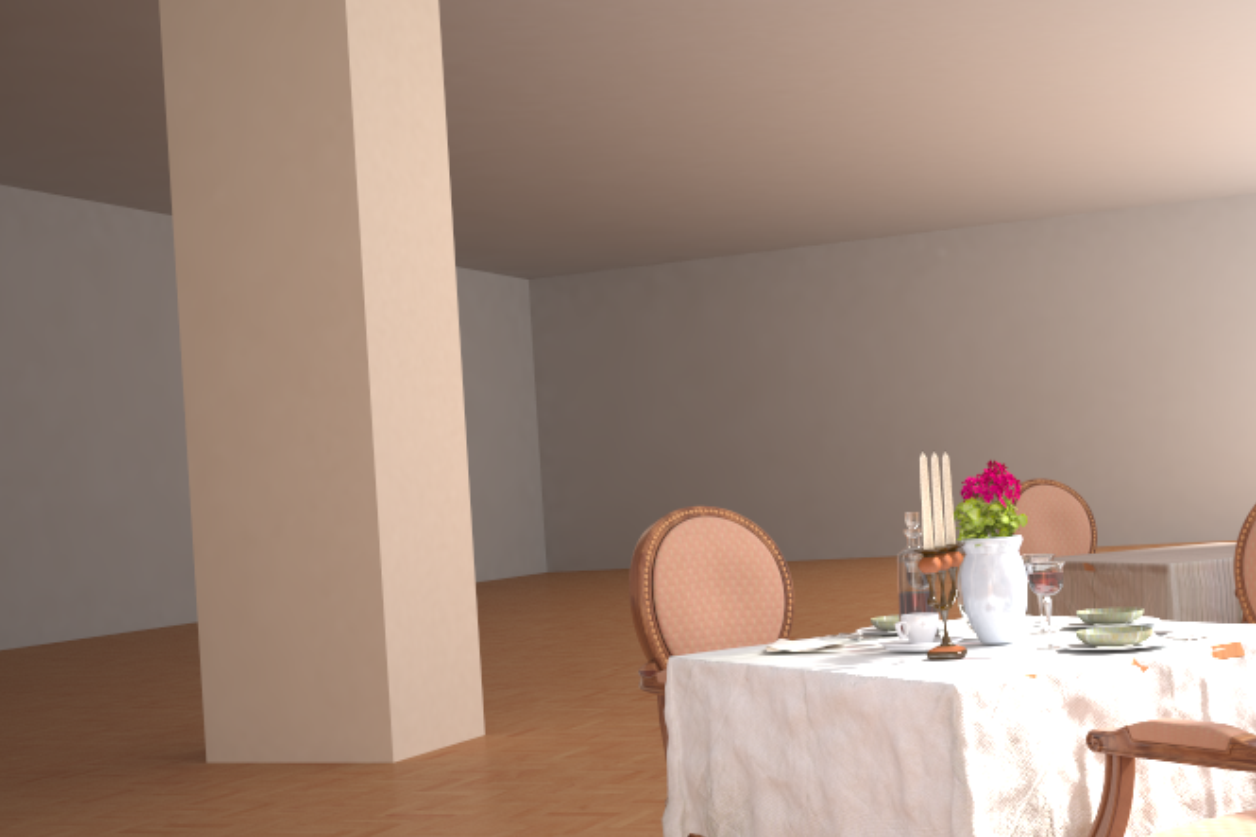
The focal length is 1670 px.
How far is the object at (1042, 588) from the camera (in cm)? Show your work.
Edge pixels: (1035, 554), (1051, 632)
True size ≈ 13.6 cm
Apparent size = √((1051 − 1035)² + (632 − 554)²) = 80 px
Distance from the camera = focal length × true size / apparent size = 1670 × 13.6 / 80 = 283.9 cm
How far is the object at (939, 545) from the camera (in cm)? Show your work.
Edge pixels: (938, 454), (943, 659)
True size ≈ 31.9 cm
Apparent size = √((943 − 938)² + (659 − 454)²) = 205 px
Distance from the camera = focal length × true size / apparent size = 1670 × 31.9 / 205 = 259.9 cm
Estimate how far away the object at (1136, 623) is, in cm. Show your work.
Edge pixels: (1063, 624), (1160, 621)
True size ≈ 17.2 cm
Apparent size = √((1160 − 1063)² + (624 − 621)²) = 97 px
Distance from the camera = focal length × true size / apparent size = 1670 × 17.2 / 97 = 296.1 cm
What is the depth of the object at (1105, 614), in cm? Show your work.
Edge pixels: (1076, 615), (1143, 614)
True size ≈ 11.9 cm
Apparent size = √((1143 − 1076)² + (615 − 614)²) = 67 px
Distance from the camera = focal length × true size / apparent size = 1670 × 11.9 / 67 = 296.6 cm
